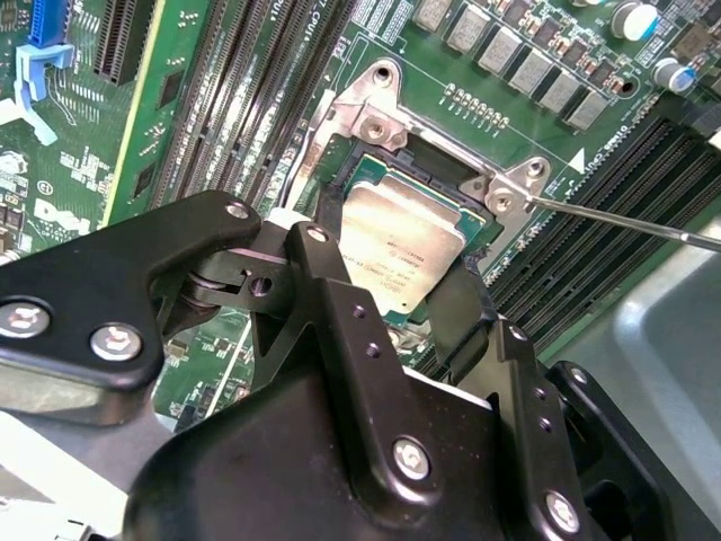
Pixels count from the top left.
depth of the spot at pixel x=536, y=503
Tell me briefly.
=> Estimated at 0.067 m.
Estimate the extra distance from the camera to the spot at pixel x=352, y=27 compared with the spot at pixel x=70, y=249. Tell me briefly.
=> Roughly 0.049 m.
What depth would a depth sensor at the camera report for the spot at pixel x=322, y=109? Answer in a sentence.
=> The camera is 0.132 m from the spot at pixel x=322, y=109.
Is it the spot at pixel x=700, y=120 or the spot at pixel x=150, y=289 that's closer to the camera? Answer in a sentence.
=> That's the spot at pixel x=150, y=289.
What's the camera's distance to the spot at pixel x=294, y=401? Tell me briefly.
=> 0.068 m, roughly.
